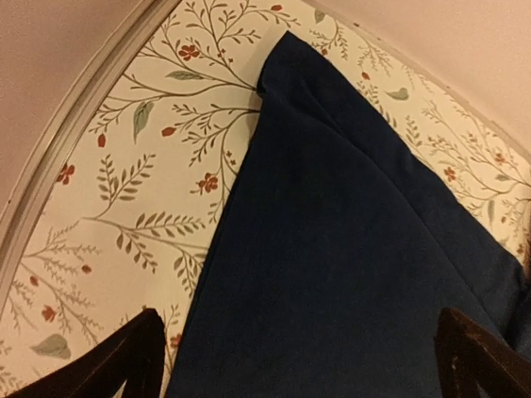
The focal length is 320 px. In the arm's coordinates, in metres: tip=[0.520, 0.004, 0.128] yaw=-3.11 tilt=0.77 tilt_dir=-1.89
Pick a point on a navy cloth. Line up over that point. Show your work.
Navy cloth: pixel (342, 249)
Going straight down, the gripper lands at: (242, 288)
Offset right in the picture ≈ 0.074 m
Offset up in the picture ≈ 0.028 m
Picture right, in the arm's axes = (cos(yaw), sin(yaw)) = (cos(-3.11), sin(-3.11)) = (-1.000, -0.032)
Picture up, in the arm's axes = (-sin(yaw), cos(yaw)) = (0.032, -1.000)
Move = offset right * picture right + offset up * picture up = 0.074 * (-1.000, -0.032) + 0.028 * (0.032, -1.000) = (-0.073, -0.030) m
Goal = tip + move = (0.520, 0.004) + (-0.073, -0.030) = (0.447, -0.026) m
Length of the move = sqrt((-0.073)^2 + (-0.030)^2) = 0.079 m
Lined up to begin with (within 0.02 m)? 0.079 >= 0.02, so no
